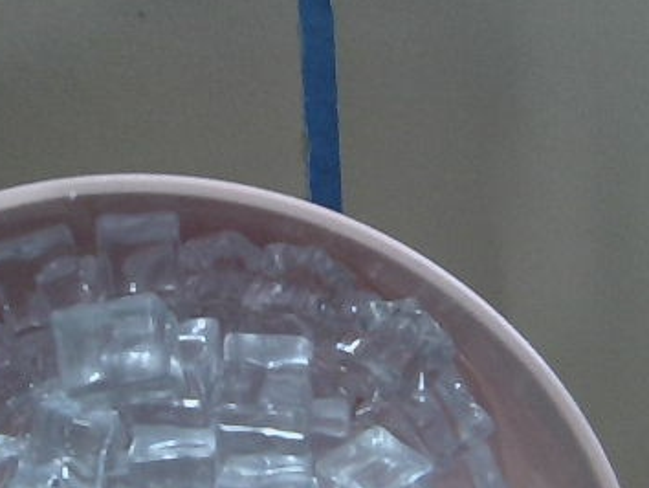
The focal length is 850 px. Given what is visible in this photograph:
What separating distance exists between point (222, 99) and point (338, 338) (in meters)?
0.085

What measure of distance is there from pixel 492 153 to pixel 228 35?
0.086 meters

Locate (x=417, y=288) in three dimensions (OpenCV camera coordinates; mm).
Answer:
(20, 10, 188)

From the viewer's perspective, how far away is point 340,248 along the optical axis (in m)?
0.198

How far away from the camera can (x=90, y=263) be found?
7.80 inches

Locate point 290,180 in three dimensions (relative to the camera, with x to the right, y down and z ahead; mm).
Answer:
(-10, -19, 255)

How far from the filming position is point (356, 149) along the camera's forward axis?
0.255m

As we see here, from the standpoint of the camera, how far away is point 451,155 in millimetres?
258

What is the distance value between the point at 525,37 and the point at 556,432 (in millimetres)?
126

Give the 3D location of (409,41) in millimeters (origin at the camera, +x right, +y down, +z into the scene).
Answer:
(25, -60, 252)

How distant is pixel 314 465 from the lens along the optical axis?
207 mm

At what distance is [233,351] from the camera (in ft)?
0.683

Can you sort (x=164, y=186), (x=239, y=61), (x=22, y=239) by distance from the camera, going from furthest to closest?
1. (x=239, y=61)
2. (x=22, y=239)
3. (x=164, y=186)

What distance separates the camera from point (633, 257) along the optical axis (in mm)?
268

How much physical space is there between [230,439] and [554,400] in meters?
0.078

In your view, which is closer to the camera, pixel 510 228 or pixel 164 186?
pixel 164 186

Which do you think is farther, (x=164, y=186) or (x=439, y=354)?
(x=439, y=354)

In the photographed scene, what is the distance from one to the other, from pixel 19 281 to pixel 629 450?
194 mm

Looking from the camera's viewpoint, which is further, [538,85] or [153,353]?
[538,85]

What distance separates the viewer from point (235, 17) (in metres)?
0.247

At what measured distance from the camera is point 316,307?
207mm

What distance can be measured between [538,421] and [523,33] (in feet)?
0.401

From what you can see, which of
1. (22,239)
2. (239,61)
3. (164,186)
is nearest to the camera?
(164,186)
